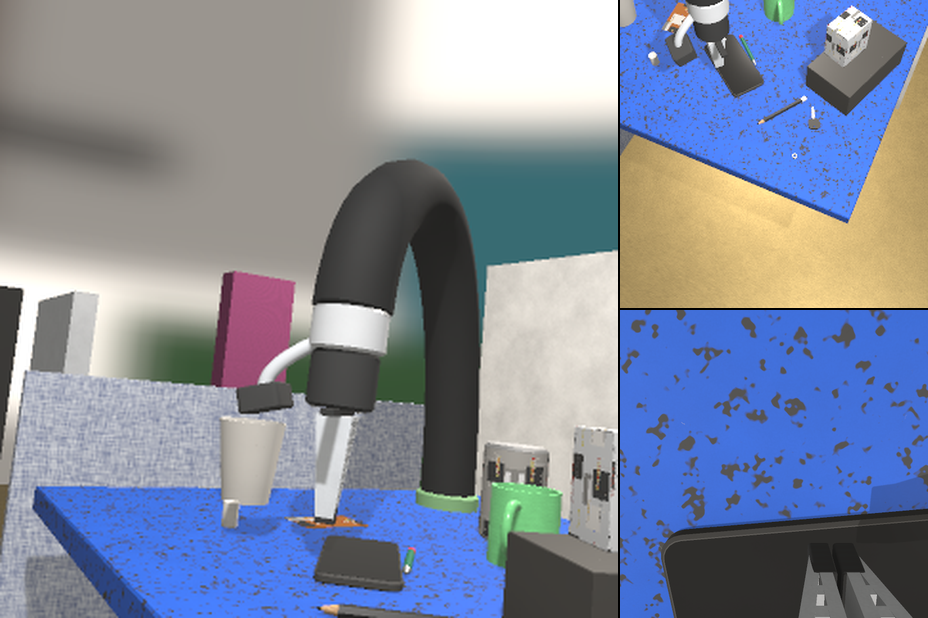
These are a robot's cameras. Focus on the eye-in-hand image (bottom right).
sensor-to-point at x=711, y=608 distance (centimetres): 14.2
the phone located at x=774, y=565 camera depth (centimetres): 13.6
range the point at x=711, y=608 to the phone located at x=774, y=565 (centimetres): 3.4
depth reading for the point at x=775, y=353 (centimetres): 12.2
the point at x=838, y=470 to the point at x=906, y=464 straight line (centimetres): 2.7
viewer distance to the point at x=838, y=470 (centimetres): 13.3
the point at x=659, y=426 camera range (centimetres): 13.0
